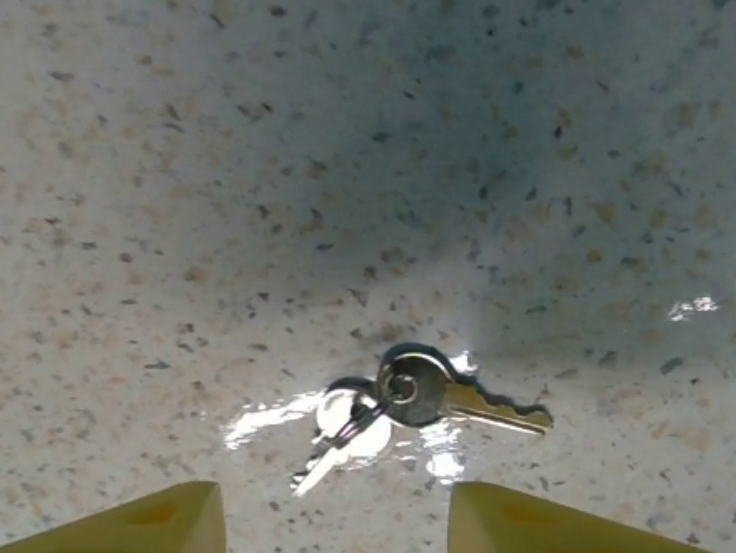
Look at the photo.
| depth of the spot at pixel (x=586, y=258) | 102 mm |
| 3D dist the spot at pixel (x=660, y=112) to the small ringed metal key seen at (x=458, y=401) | 56 mm |
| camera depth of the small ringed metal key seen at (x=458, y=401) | 116 mm |
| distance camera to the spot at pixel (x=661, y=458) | 112 mm |
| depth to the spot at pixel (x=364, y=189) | 105 mm |
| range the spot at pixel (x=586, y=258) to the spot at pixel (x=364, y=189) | 36 mm |
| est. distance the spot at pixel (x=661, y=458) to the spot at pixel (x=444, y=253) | 51 mm |
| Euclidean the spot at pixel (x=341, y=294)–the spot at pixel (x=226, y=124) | 34 mm |
